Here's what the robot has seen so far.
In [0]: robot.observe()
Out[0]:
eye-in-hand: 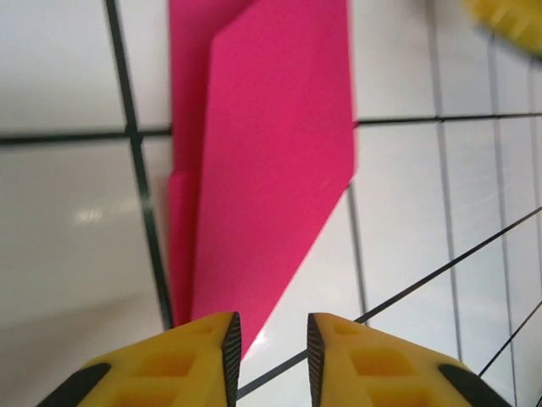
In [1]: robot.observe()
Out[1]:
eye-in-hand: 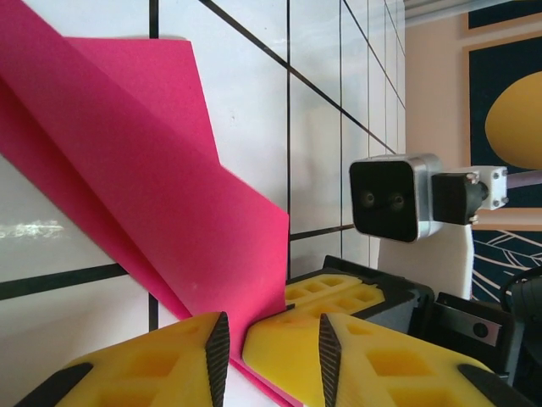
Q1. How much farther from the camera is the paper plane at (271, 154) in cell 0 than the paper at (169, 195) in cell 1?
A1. 3.3 cm

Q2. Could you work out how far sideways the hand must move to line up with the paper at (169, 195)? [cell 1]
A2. left by 3.2 cm

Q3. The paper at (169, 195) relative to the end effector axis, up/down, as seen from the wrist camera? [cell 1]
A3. up by 2.9 cm

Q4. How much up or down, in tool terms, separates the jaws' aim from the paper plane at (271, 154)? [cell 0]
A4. up by 3.0 cm

